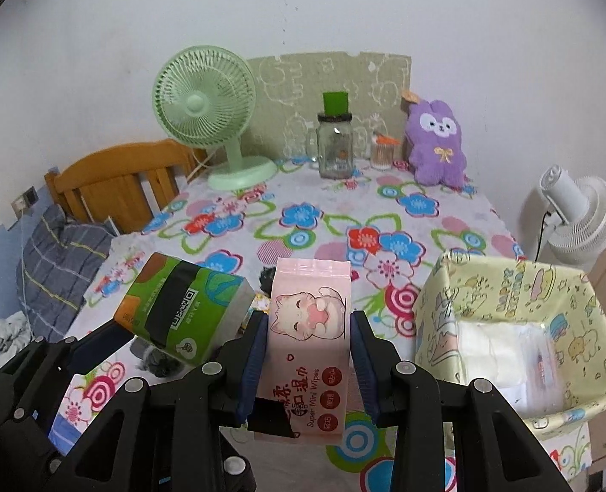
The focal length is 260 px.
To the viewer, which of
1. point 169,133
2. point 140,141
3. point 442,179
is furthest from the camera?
point 140,141

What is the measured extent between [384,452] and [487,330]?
0.520 feet

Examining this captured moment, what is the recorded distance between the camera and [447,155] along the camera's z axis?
1.557ft

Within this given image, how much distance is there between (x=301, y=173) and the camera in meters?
0.592

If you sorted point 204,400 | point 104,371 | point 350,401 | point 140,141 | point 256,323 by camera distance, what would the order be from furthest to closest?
point 140,141, point 104,371, point 350,401, point 256,323, point 204,400

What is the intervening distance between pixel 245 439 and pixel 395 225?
1.199 ft

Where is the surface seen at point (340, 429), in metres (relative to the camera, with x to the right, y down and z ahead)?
(0.016, 0.081, 0.094)

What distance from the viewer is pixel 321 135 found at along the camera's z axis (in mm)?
506

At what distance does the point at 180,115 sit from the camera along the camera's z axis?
1.356 feet

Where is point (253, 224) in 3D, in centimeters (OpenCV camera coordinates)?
(-8.4, -3.6, 44.1)

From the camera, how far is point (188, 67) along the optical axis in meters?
0.357

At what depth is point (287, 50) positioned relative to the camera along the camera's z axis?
0.505m

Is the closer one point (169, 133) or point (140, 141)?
point (169, 133)

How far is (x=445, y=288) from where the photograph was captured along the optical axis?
174 millimetres

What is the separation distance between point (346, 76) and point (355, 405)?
2.110 ft

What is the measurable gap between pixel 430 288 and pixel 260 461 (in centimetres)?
21.2

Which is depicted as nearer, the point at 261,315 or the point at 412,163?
the point at 261,315

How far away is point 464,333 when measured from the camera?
0.210m

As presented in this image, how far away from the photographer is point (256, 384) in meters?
0.085

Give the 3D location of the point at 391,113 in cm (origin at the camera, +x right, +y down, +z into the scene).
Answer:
(21.7, -33.0, 56.8)

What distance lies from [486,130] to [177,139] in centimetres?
75.7

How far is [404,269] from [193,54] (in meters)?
0.497

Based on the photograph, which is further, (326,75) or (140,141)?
(140,141)
